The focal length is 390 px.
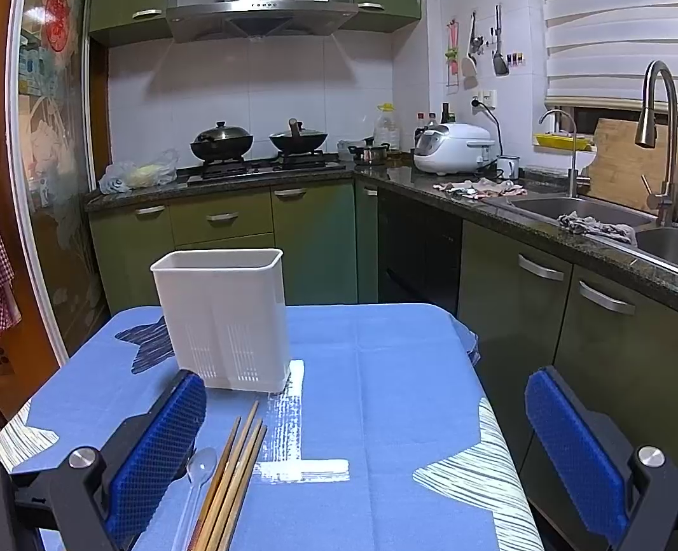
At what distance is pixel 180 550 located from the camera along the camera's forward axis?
24.1 centimetres

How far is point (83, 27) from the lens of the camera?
1320mm

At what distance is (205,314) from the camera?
409 mm

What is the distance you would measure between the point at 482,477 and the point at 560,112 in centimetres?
152.2

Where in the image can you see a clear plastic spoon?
[191, 496]

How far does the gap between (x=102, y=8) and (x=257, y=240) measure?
1465 millimetres

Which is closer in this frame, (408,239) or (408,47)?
(408,239)

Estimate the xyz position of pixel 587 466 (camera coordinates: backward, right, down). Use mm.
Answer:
(-67, 55, 43)

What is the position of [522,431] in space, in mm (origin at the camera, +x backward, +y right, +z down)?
(-879, 470, 408)

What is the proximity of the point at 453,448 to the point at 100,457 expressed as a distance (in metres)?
0.35

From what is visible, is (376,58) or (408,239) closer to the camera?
(408,239)

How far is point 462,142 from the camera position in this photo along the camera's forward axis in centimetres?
146.2

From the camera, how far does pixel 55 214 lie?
1223 mm

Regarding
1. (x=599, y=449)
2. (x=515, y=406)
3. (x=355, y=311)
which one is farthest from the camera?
(x=515, y=406)

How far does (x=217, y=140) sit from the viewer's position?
5.678 feet

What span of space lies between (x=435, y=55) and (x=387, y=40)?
1.680 feet

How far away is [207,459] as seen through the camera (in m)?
0.34

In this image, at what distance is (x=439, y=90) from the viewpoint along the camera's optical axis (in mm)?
1882
